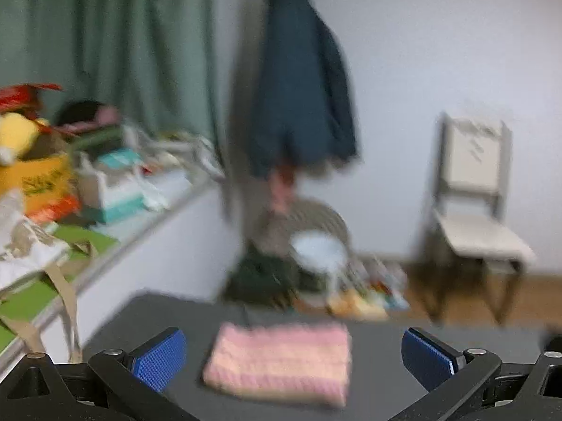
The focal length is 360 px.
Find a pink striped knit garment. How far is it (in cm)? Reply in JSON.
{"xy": [280, 365], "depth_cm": 64.7}
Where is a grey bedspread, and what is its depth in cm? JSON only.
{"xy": [388, 345], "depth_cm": 76.4}
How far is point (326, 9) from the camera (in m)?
1.40
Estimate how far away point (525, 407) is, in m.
0.06
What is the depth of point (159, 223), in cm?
99.3
